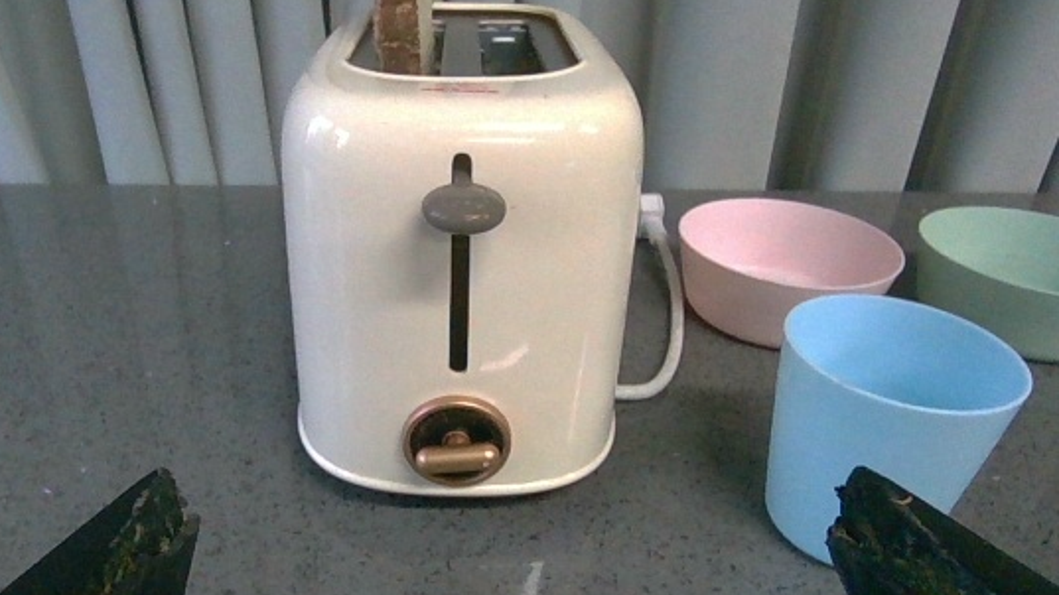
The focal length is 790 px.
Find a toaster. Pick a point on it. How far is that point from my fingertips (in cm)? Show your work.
Where the fingertips would meet: at (496, 480), depth: about 10.2 cm
Toaster: at (460, 199), depth: about 22.4 cm
Ahead = object depth - fingertip depth = 22.4 - 10.2 = 12.2 cm
Right of the fingertips: about 0.1 cm
Down from the fingertips: about -5.4 cm
Straight-line distance = sqrt(ahead^2 + right^2 + down^2) = sqrt(12.2^2 + 0.1^2 + (-5.4)^2) = 13.3 cm
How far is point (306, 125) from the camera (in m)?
0.249
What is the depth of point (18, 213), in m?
0.575
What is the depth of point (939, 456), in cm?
24.3
